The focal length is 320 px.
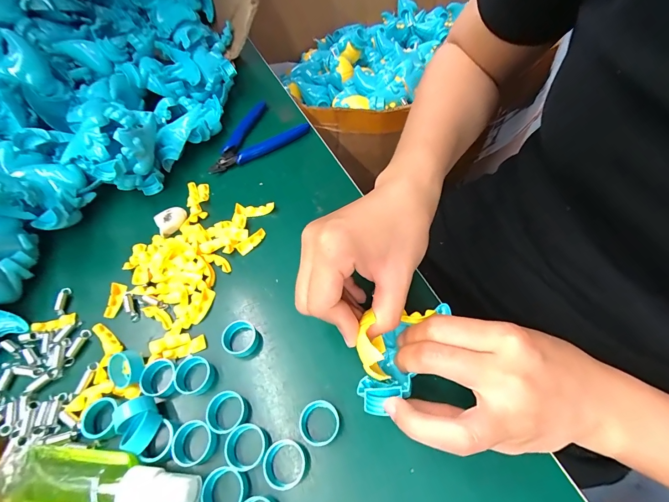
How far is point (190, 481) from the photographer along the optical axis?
0.192 meters

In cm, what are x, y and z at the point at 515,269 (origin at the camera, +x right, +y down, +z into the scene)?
(19.5, 2.0, 34.8)

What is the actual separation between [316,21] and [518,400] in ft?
3.524

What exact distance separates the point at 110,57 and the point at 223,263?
315mm

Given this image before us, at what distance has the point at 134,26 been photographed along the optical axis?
459 millimetres

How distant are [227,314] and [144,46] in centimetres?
37.7

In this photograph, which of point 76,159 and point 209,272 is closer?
point 209,272

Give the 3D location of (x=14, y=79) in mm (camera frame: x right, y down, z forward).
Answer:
(-335, -180, 339)

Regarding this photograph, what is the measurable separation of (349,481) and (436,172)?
21.0cm

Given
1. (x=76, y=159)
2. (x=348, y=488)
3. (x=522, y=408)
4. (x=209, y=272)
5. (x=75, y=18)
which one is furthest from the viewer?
(x=75, y=18)

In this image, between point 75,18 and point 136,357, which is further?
point 75,18

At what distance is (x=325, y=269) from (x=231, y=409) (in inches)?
5.23

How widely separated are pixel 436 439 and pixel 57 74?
1.728 ft

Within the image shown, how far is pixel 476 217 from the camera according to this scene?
0.357 m

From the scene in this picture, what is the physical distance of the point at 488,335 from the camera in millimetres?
181

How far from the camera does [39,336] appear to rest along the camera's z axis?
0.263 metres

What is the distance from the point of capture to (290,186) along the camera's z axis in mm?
330

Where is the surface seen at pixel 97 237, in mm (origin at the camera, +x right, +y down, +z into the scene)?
(-259, -14, 354)

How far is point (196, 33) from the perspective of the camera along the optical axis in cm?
39.7

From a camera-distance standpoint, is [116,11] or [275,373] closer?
[275,373]

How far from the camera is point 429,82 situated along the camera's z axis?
296 mm

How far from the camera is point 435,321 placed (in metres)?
0.192

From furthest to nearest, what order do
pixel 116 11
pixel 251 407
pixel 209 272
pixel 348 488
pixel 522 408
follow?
pixel 116 11, pixel 209 272, pixel 251 407, pixel 348 488, pixel 522 408
